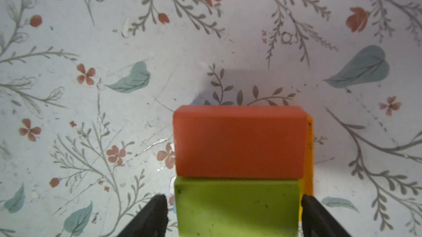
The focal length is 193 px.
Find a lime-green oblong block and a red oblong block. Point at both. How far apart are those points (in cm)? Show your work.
Lime-green oblong block: at (235, 207), depth ≈ 9.2 cm
Red oblong block: at (239, 141), depth ≈ 8.6 cm
Gap in the image plane ≈ 3.1 cm
Depth gap = 9.2 - 8.6 = 0.6 cm
Total distance = sqrt(gap in the image plane^2 + depth gap^2) = sqrt(3.1^2 + 0.6^2) = 3.2 cm
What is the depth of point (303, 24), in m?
0.10
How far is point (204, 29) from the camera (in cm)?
10.7
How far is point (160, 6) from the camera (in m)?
0.11
